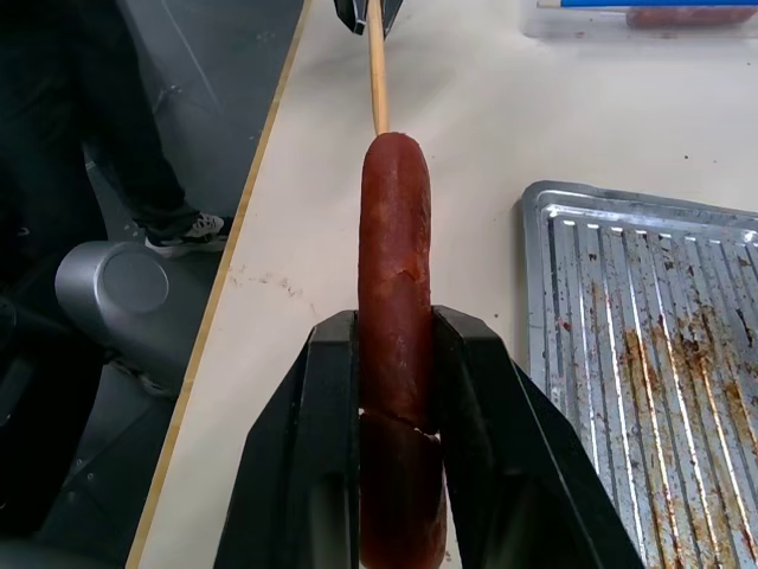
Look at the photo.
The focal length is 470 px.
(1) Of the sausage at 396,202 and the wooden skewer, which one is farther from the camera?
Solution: wooden skewer
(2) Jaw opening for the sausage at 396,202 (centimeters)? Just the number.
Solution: 1.4
